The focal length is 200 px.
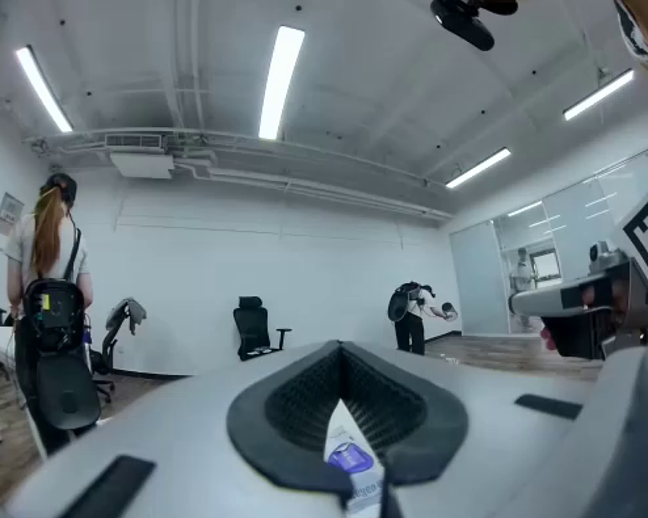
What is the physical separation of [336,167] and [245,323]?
2885 millimetres

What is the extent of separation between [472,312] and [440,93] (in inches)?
164.14

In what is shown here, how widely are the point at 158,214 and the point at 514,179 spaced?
596.8 cm

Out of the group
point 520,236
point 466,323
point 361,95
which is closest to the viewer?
point 361,95

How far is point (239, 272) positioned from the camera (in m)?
2.614

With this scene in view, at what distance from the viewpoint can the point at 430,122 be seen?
258.7 cm

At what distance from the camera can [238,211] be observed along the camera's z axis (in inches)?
108.33

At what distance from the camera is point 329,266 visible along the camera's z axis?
3.143 meters

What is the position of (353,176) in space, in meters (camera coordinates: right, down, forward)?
(0.540, -1.548, 3.481)

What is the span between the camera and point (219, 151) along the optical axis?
2565mm

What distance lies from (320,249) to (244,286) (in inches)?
49.91

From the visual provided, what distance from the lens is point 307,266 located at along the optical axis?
9.851 feet

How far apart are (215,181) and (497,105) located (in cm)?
465.3

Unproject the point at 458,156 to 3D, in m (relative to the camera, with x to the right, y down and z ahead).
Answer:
(2.634, -2.010, 3.110)

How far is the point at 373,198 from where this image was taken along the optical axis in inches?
122.14

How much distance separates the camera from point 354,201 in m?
3.137

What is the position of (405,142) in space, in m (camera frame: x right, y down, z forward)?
(1.470, -2.122, 3.068)

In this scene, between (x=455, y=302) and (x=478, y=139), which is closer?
(x=478, y=139)

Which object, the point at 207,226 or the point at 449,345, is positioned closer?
the point at 207,226

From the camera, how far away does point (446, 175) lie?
11.875 feet

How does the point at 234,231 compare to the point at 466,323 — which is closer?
the point at 234,231

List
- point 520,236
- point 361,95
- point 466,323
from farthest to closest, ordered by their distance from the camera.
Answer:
point 466,323 → point 520,236 → point 361,95

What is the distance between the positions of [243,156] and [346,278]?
2518 mm
